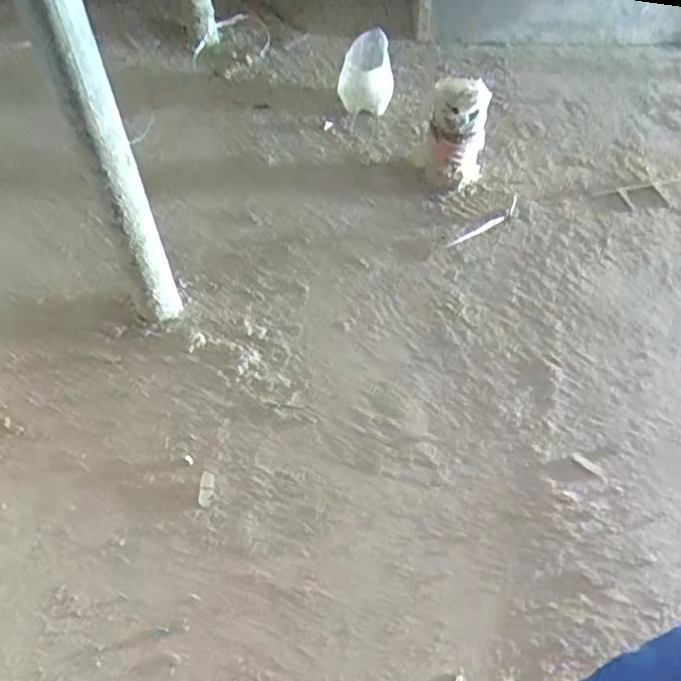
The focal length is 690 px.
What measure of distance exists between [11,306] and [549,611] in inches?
25.70

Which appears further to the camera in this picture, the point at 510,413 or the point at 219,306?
the point at 219,306

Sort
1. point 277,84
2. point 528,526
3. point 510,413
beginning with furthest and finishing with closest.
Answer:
point 277,84 → point 510,413 → point 528,526

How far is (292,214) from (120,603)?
0.507 m

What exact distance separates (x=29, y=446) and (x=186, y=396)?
160 millimetres

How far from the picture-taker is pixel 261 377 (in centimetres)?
73.3

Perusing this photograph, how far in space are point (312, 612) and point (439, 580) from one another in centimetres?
11.4

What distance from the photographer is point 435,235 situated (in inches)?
33.86

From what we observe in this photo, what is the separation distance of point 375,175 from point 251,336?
30.6cm

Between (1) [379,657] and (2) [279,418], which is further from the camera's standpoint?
(2) [279,418]

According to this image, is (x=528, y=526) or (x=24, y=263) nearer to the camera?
(x=528, y=526)

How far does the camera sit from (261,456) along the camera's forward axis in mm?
676

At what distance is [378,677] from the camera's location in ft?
1.809

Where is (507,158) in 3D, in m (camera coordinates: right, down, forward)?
(0.224, -0.244, 0.928)

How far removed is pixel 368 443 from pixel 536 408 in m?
0.174

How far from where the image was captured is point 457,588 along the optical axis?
59.9 centimetres

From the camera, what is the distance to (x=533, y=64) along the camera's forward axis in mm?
1057

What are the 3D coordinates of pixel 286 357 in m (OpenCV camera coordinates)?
(-0.059, 0.019, 0.751)

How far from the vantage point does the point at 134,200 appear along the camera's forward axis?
0.649 meters

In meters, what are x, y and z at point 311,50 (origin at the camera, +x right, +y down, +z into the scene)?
(-0.048, -0.474, 1.127)

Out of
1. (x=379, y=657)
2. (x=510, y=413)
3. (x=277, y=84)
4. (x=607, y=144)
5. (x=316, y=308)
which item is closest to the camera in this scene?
(x=379, y=657)

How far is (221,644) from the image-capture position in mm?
567

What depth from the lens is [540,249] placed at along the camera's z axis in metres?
0.846
